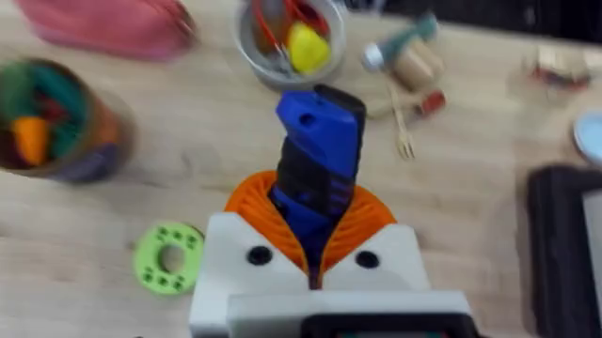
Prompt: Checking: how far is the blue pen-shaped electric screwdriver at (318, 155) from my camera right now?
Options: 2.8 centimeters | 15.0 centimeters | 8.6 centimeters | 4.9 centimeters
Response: 15.0 centimeters

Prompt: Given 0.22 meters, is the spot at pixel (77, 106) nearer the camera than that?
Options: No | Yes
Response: No

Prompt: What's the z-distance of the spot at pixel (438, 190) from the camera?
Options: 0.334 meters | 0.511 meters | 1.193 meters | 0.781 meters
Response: 0.511 meters

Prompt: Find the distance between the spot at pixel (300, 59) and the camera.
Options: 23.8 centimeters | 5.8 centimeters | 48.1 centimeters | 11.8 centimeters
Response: 48.1 centimeters

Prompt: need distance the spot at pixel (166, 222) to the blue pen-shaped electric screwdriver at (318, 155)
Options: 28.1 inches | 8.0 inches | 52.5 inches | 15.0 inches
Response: 15.0 inches

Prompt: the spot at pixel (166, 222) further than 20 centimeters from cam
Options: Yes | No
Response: Yes

